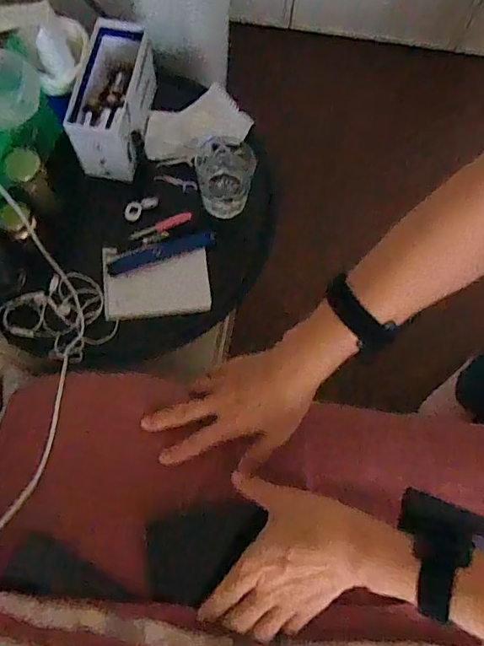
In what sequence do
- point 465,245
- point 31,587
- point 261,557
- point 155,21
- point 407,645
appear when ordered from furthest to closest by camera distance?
point 155,21 → point 31,587 → point 407,645 → point 261,557 → point 465,245

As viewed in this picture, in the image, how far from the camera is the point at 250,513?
0.46 meters

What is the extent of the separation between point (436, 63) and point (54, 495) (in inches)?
65.06

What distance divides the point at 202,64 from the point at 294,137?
1025 mm

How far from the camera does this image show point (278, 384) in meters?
0.43

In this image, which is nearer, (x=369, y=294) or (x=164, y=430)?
(x=369, y=294)

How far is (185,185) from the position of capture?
2.472 feet

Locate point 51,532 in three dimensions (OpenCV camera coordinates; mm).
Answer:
(-175, 193, 441)

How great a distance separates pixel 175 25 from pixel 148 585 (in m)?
0.85

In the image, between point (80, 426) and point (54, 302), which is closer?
point (80, 426)

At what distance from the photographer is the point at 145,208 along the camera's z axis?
0.73 metres

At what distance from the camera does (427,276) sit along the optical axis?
0.36 meters

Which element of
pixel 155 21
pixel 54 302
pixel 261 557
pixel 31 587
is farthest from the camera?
pixel 155 21

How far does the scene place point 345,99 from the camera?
169.4cm

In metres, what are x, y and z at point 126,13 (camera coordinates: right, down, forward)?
(-0.187, -0.500, 0.772)

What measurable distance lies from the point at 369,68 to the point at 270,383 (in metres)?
1.47

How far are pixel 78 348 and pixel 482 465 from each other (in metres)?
0.52

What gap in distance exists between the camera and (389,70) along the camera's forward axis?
1546 mm

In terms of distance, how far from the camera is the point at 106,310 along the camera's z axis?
2.220 ft

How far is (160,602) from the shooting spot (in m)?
0.42

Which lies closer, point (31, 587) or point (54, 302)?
point (31, 587)

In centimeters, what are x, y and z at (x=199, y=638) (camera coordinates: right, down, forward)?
(-3.6, 26.5, 40.2)

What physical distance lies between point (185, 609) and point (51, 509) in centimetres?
15.2
